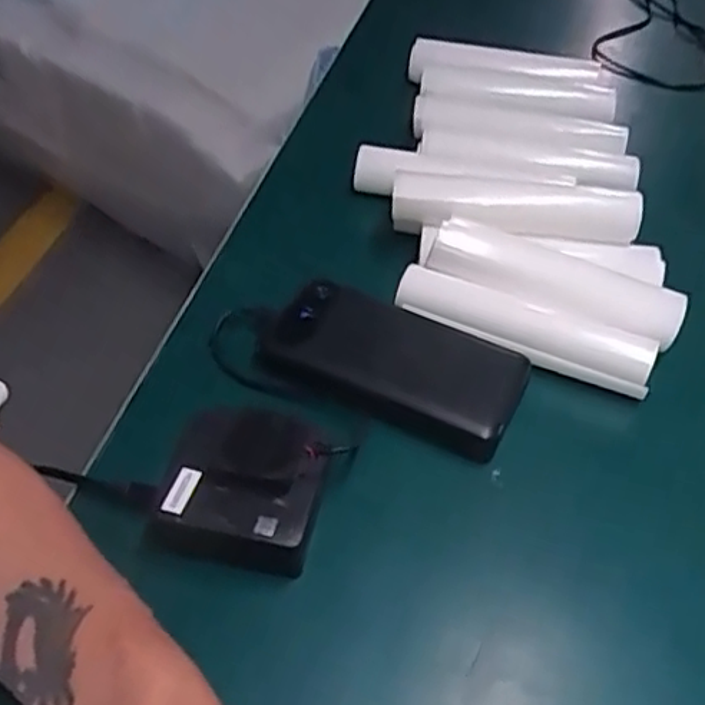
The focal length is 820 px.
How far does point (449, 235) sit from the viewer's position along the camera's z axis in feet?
1.71

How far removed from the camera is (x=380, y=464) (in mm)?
458

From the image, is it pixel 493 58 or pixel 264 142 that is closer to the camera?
pixel 493 58

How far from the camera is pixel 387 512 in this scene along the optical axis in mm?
444

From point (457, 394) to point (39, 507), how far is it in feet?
0.76

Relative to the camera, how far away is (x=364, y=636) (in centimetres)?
40.3

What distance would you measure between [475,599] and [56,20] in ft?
3.79

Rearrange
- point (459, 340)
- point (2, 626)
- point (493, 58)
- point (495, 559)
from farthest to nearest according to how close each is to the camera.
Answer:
point (493, 58) > point (459, 340) > point (495, 559) > point (2, 626)

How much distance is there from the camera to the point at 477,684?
38.2 centimetres

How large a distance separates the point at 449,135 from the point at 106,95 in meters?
0.70

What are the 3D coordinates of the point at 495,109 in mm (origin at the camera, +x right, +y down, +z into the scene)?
(111, -188, 633)

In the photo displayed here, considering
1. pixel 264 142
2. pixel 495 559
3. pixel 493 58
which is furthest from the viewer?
pixel 264 142

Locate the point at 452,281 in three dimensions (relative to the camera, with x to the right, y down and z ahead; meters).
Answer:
(0.063, -0.045, 0.514)

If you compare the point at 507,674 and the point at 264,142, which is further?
the point at 264,142

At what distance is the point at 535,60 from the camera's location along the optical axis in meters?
0.66

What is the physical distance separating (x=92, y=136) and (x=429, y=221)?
88.8 centimetres

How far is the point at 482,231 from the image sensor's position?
1.712ft

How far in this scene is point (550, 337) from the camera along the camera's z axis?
0.49 metres

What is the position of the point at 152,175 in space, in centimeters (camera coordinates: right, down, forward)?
(-29.8, -26.4, 124.6)

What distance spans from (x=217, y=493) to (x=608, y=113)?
1.414 ft

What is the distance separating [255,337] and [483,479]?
159mm

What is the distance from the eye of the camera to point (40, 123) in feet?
4.33

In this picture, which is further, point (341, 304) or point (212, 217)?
point (212, 217)
